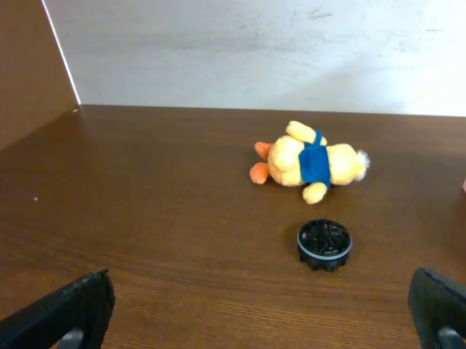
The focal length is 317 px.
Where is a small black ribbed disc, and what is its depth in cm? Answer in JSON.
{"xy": [326, 242], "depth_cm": 30.0}
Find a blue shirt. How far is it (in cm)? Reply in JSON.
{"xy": [310, 165], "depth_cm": 37.2}
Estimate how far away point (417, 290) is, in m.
0.091
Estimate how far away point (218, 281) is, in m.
0.293
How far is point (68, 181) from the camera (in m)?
0.442
